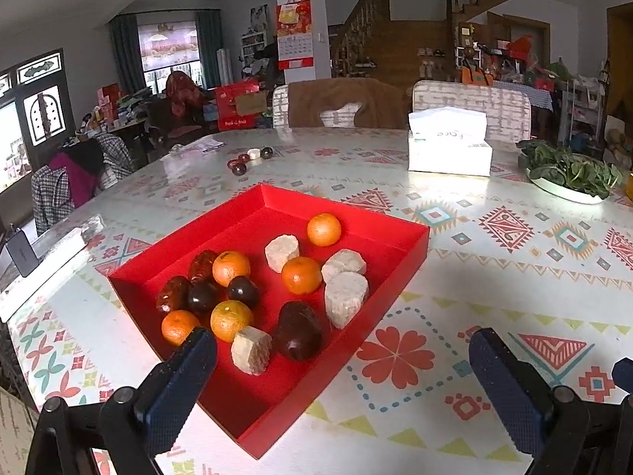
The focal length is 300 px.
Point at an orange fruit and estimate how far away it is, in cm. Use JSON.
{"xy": [300, 275], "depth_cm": 23.8}
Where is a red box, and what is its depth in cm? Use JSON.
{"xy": [254, 409], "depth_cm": 16.3}
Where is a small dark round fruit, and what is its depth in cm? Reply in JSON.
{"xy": [241, 288], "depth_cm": 23.2}
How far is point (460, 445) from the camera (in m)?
0.136
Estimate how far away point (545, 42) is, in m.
2.999
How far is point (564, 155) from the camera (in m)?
0.378
